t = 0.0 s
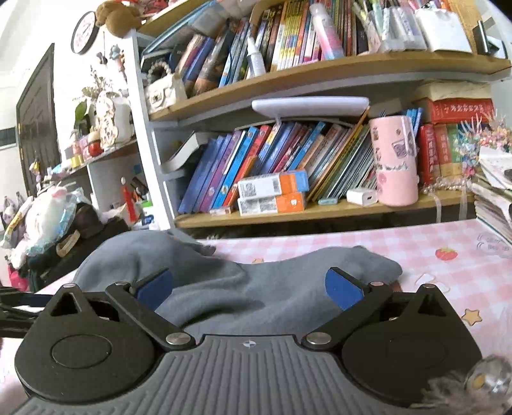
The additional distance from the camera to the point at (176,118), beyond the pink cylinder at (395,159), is 26 cm.
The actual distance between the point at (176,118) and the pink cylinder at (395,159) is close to 55 cm.
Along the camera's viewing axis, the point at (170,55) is 51 cm out.
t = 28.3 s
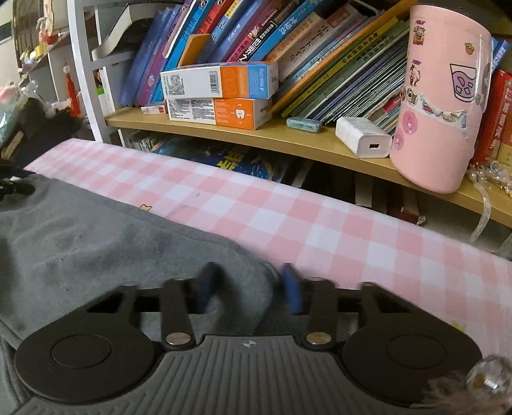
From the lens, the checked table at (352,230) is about 20 cm away.
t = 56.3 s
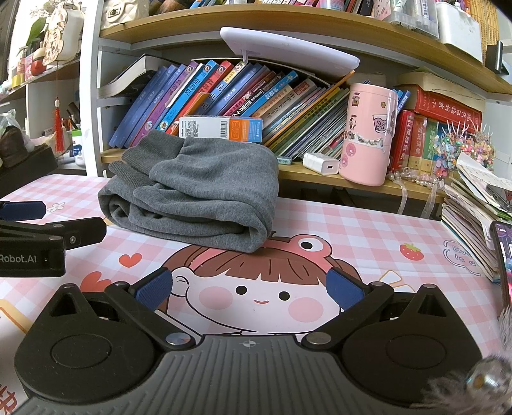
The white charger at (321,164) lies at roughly 37 cm from the camera.
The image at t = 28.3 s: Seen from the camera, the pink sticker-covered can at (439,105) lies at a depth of 13 cm.
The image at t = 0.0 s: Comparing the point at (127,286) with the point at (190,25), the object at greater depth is the point at (190,25).
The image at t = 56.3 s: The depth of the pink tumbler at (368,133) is 32 cm.
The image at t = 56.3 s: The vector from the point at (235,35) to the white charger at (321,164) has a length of 25 cm.
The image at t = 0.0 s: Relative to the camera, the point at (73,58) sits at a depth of 98 cm.
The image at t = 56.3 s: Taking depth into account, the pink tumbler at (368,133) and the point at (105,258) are 39 cm apart.
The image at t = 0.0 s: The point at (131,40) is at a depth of 47 cm.
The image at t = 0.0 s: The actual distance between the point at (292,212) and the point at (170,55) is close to 51 cm.
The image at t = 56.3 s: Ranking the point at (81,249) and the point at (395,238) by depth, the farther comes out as the point at (395,238).
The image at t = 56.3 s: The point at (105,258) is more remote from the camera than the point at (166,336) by 16 cm.
